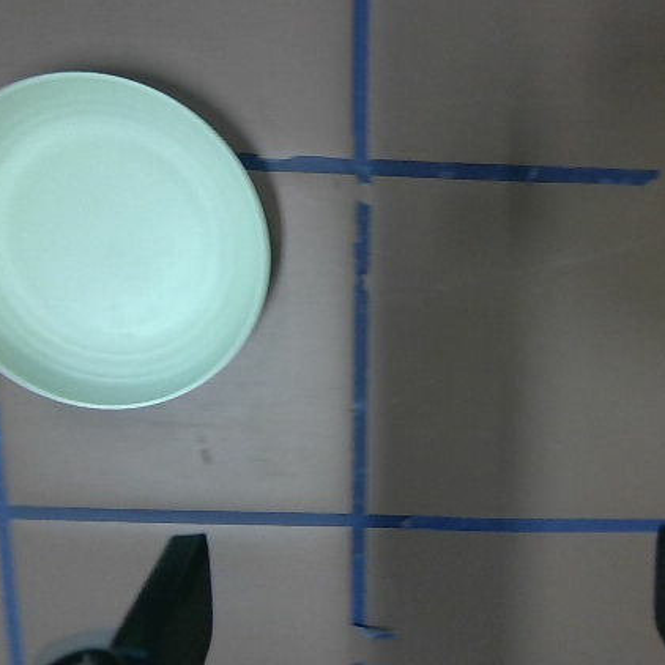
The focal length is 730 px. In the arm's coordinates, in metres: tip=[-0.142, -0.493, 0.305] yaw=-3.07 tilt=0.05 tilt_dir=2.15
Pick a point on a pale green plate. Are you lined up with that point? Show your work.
Pale green plate: pixel (92, 222)
Spot straight below the gripper: (382, 304)
Offset right in the picture ≈ -0.178 m
Offset up in the picture ≈ 0.058 m
Picture right, in the arm's axes = (cos(yaw), sin(yaw)) = (cos(-3.07), sin(-3.07)) = (-0.997, -0.072)
Picture up, in the arm's axes = (-sin(yaw), cos(yaw)) = (0.072, -0.997)
Move = offset right × picture right + offset up × picture up = -0.178 × (-0.997, -0.072) + 0.058 × (0.072, -0.997) = (0.182, -0.045) m
Goal = tip + move = (-0.142, -0.493) + (0.182, -0.045) = (0.040, -0.538) m
Distance to move = √(0.182² + (-0.045)²) = 0.187 m
Lined up (within 0.02 m)? 0.187 ≥ 0.02, so no
